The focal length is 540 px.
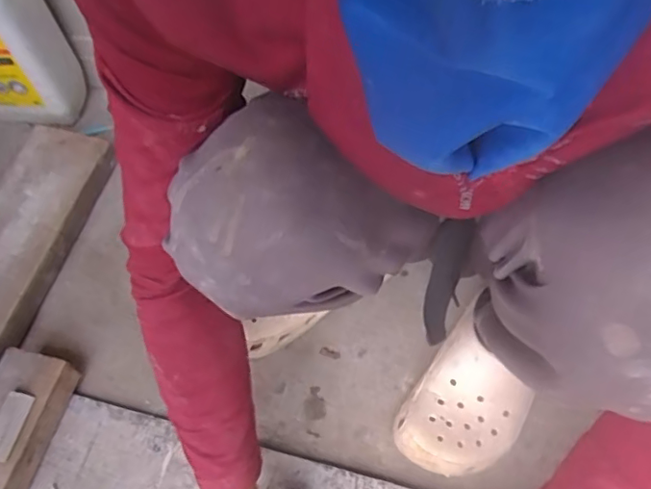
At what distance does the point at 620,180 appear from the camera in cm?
21.2

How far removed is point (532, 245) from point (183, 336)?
0.880 feet

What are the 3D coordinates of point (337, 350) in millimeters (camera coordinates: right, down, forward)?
(13, 129, 635)

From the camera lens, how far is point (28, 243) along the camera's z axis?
26.91 inches

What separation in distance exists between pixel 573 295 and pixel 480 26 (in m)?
0.124

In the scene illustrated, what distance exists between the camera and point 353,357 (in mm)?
631

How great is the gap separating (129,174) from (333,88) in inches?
6.98

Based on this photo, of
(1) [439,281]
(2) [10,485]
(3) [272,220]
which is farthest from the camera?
(2) [10,485]

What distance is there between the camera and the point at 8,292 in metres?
0.643

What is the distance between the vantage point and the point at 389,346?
0.633m

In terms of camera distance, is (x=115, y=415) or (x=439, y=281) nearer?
(x=439, y=281)

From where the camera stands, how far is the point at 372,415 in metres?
0.593

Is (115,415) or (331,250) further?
(115,415)

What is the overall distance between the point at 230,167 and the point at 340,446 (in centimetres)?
41.2

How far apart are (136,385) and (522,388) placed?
0.439 metres

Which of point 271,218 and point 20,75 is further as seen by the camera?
point 20,75

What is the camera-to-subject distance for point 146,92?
0.308 m

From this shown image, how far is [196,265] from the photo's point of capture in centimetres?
27.8

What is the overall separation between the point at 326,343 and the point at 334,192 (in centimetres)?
40.6

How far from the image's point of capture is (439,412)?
1.766 feet

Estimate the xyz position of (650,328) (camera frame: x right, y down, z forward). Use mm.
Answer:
(121, 33, 206)

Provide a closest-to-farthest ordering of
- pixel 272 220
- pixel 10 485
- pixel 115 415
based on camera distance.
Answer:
1. pixel 272 220
2. pixel 10 485
3. pixel 115 415

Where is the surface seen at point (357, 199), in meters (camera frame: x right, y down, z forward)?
(0.015, -0.020, 0.268)
